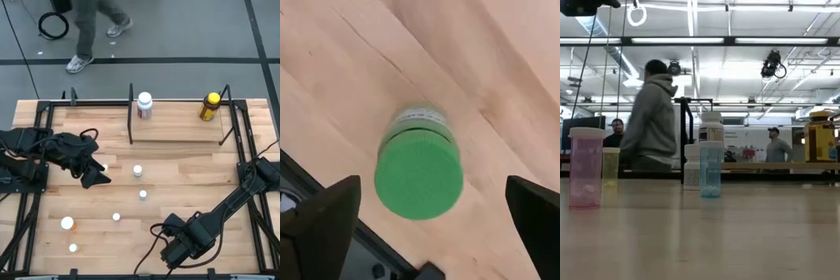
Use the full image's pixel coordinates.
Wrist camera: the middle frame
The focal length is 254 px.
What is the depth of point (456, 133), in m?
0.21
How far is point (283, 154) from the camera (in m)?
0.23
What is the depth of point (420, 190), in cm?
12.3
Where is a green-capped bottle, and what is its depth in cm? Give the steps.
Location: (419, 171)
Edge pixels: (377, 163), (460, 163)
Apparent size = 460 - 377 = 83 px
Physical size ~ 4.0 cm
Depth = focal length * physical size / apparent size = 254 * 4.0 / 83 = 12.2 cm
